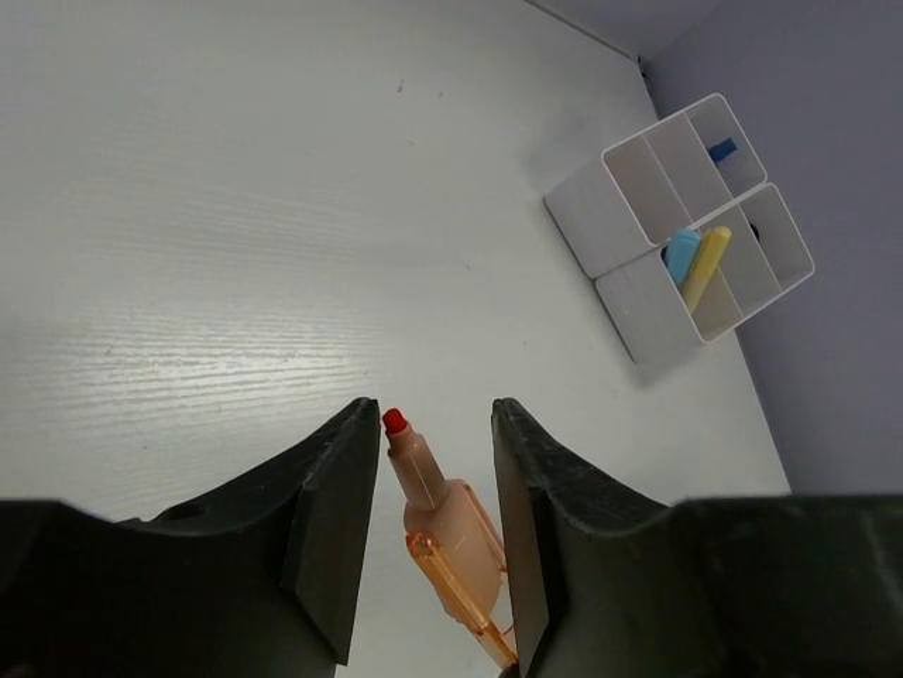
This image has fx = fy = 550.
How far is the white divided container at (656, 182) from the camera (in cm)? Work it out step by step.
Actual span ≈ 19.8 cm
Opposite edges: (566, 237), (744, 132)
Apparent span = √((744 − 566)² + (237 − 132)²) = 207 px
Depth = focal length × actual span / apparent span = 550 × 19.8 / 207 = 52.6 cm
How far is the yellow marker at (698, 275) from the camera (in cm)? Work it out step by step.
Actual span ≈ 7.2 cm
Opposite edges: (686, 304), (722, 226)
Apparent span = √((722 − 686)² + (304 − 226)²) = 86 px
Depth = focal length × actual span / apparent span = 550 × 7.2 / 86 = 46.0 cm
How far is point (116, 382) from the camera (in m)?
0.248
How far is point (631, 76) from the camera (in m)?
0.746
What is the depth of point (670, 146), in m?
0.509
